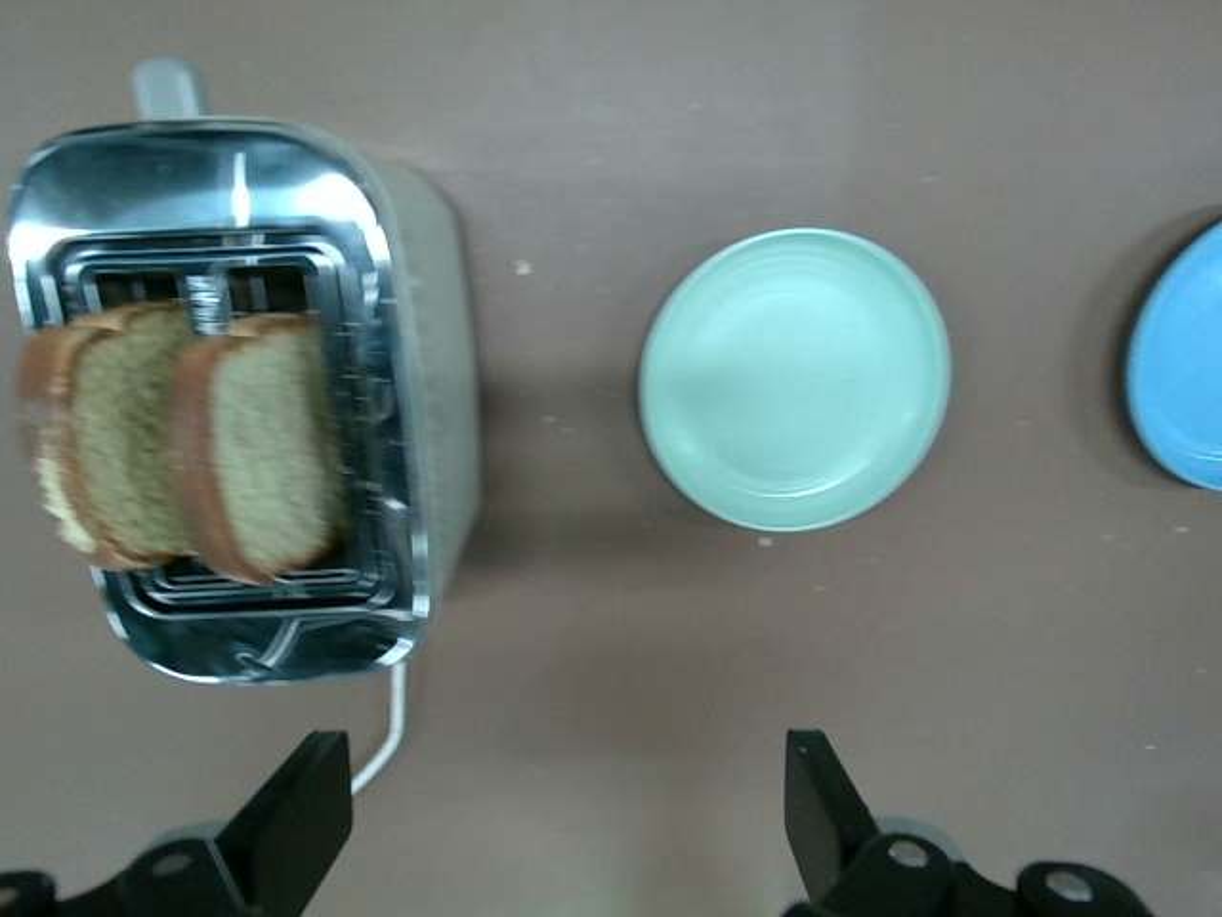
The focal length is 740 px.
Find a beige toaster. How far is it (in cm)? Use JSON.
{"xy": [428, 381], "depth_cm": 34.7}
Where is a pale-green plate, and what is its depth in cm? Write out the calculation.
Pixel: (797, 377)
Opposite edges: (638, 380), (949, 380)
Apparent span = 949 − 638 = 311 px
Physical span ≈ 20.3 cm
Distance from the camera = focal length × physical span ÷ apparent span = 740 × 20.3 ÷ 311 = 48.3 cm
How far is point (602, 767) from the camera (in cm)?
58.8
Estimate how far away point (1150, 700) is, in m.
0.589
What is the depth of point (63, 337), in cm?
26.9
